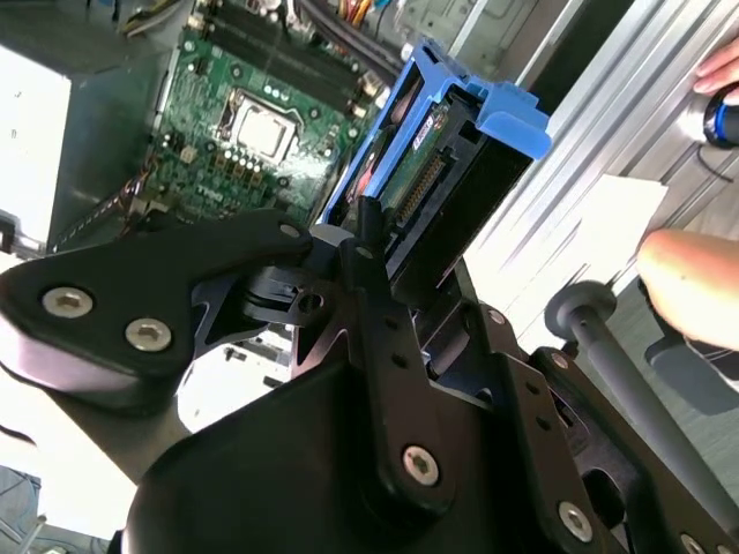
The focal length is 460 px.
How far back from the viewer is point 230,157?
0.436 metres

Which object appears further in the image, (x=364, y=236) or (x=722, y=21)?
(x=722, y=21)

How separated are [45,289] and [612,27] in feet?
0.886

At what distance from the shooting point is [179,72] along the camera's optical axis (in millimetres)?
398

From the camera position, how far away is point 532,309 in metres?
0.538

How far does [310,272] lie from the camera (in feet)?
0.365

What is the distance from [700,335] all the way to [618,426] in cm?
41.5

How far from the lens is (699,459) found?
440 mm

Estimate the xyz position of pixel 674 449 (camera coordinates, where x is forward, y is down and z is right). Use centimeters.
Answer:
(44.1, 17.1, 29.9)

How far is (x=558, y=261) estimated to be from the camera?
1.648ft

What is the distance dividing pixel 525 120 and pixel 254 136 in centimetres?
35.0

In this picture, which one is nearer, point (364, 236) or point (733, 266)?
point (364, 236)

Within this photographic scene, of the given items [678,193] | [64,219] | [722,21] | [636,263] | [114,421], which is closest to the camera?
[114,421]

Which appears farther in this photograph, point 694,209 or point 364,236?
point 694,209

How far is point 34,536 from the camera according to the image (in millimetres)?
2232

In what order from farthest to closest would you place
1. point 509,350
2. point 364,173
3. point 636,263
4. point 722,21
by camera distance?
1. point 636,263
2. point 722,21
3. point 364,173
4. point 509,350

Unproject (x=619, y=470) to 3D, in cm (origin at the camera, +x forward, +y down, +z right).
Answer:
(9.5, 4.1, 5.2)

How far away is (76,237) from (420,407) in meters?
0.391

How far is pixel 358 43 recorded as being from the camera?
1.049 feet

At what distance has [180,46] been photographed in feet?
1.271

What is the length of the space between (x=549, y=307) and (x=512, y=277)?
61mm

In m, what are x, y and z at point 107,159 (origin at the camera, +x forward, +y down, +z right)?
(0.371, -0.094, -0.214)

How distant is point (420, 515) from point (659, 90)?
1.547 ft
